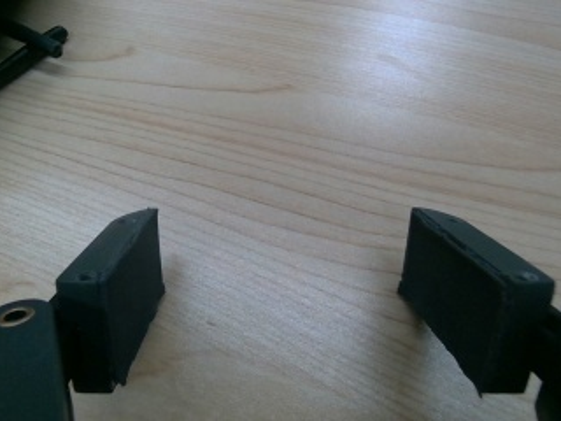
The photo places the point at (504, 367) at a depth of 0.067 m.
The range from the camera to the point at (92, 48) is 0.151 m.
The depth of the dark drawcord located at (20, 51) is 0.138 m.
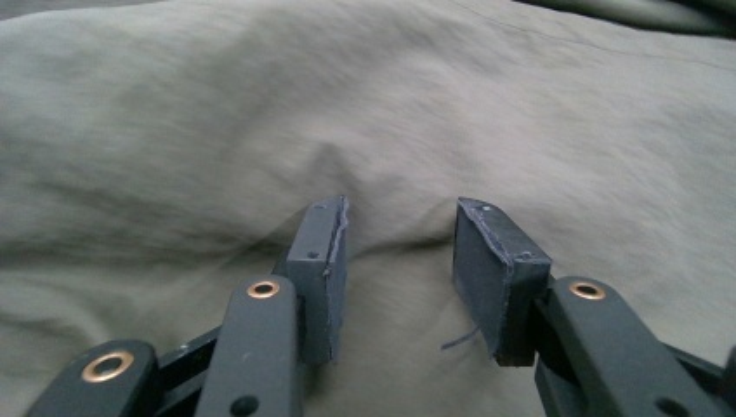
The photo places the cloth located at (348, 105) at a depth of 0.141 m.
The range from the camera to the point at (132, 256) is 0.100 m.
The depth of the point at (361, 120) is 0.137 m.
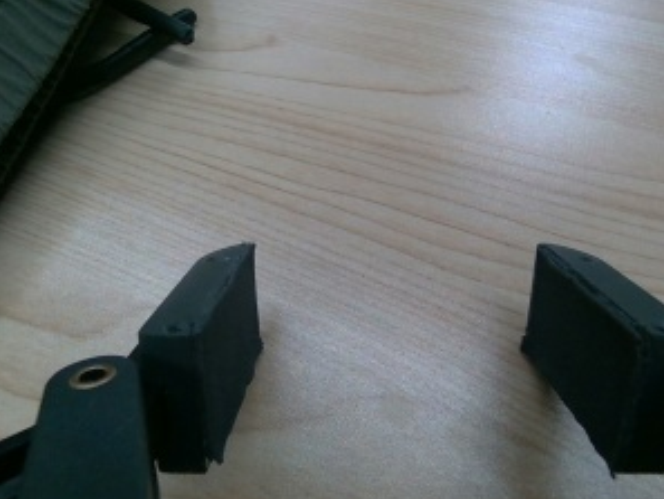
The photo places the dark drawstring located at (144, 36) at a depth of 0.157 m.
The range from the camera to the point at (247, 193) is 0.132 m.
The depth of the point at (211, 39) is 0.166 m.
